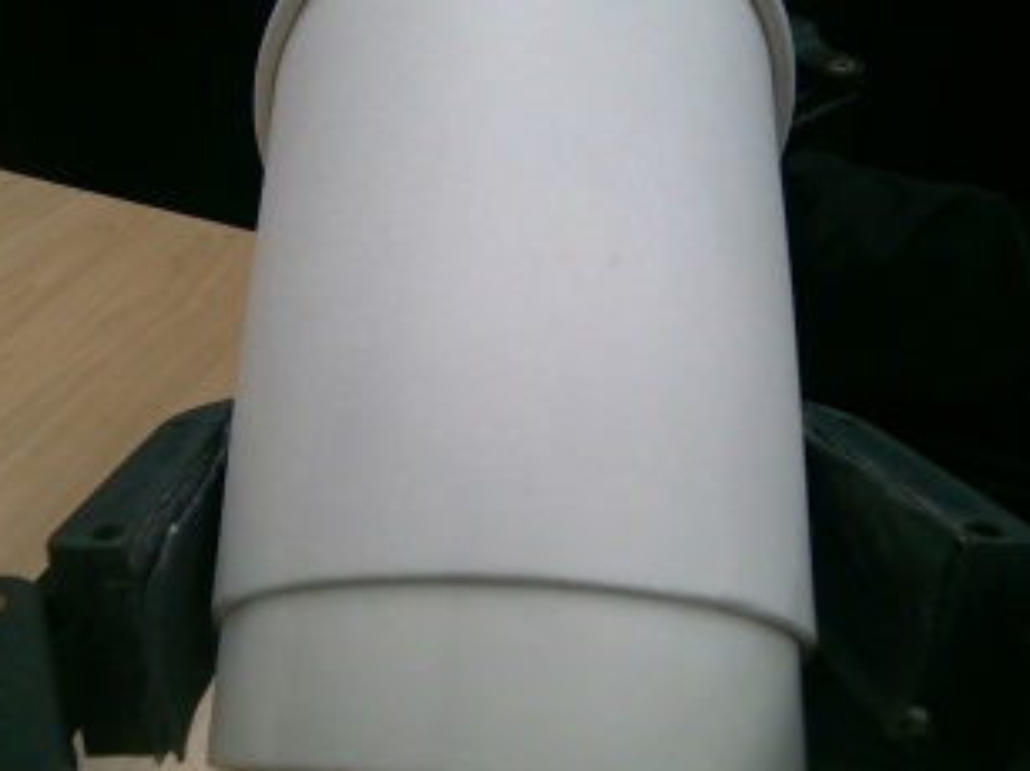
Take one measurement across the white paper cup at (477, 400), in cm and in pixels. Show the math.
Real size ≈ 5.4 cm
Edges: (239, 400), (796, 400)
Size in the image = 796 - 239 = 557 px
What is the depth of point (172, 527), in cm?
7.1
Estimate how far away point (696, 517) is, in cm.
5.9
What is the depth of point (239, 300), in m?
0.480
